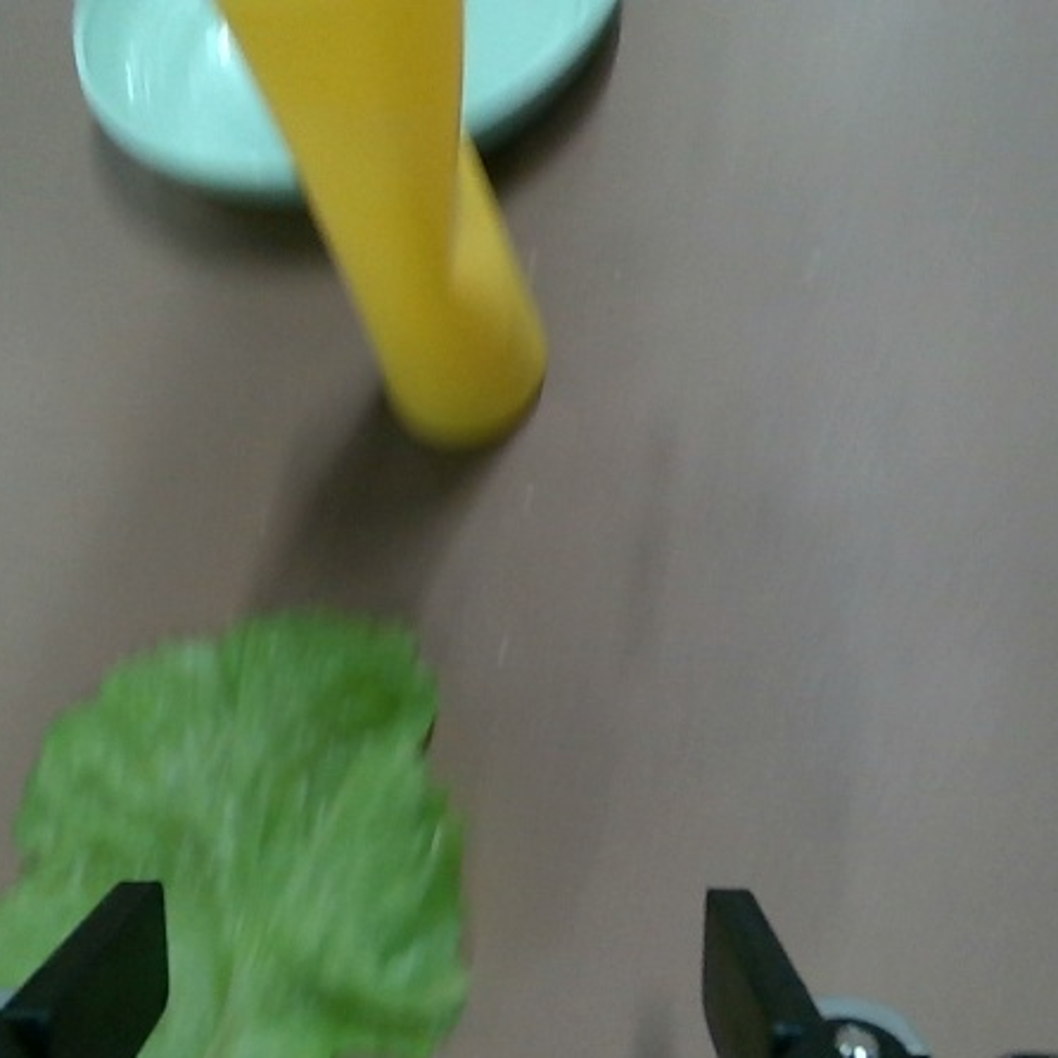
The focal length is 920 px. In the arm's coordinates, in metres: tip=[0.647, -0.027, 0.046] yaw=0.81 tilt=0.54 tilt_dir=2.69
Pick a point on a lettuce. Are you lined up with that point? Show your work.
Lettuce: pixel (243, 769)
Spot straight below the gripper: (494, 917)
Error right in the picture ≈ -0.059 m
Error up in the picture ≈ 0.035 m
Picture right, in the arm's axes = (cos(yaw), sin(yaw)) = (cos(0.81), sin(0.81)) = (0.689, 0.724)
Picture up, in the arm's axes = (-sin(yaw), cos(yaw)) = (-0.724, 0.689)
Move = error right × picture right + error up × picture up = -0.059 × (0.689, 0.724) + 0.035 × (-0.724, 0.689) = (-0.066, -0.019) m
New position = tip + move = (0.647, -0.027) + (-0.066, -0.019) = (0.581, -0.046) m
Distance to move = √((-0.066)² + (-0.019)²) = 0.069 m
Lined up (within 0.02 m)? 0.069 ≥ 0.02, so no
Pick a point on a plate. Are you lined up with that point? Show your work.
Plate: pixel (169, 84)
Spot straight below the gripper: (494, 917)
Error right in the picture ≈ -0.115 m
Error up in the picture ≈ 0.282 m
Picture right, in the arm's axes = (cos(yaw), sin(yaw)) = (cos(0.81), sin(0.81)) = (0.689, 0.724)
Picture up, in the arm's axes = (-sin(yaw), cos(yaw)) = (-0.724, 0.689)
Move = error right × picture right + error up × picture up = -0.115 × (0.689, 0.724) + 0.282 × (-0.724, 0.689) = (-0.283, 0.111) m
New position = tip + move = (0.647, -0.027) + (-0.283, 0.111) = (0.364, 0.084) m
Distance to move = √((-0.283)² + 0.111²) = 0.304 m
Lined up (within 0.02 m)? 0.304 ≥ 0.02, so no
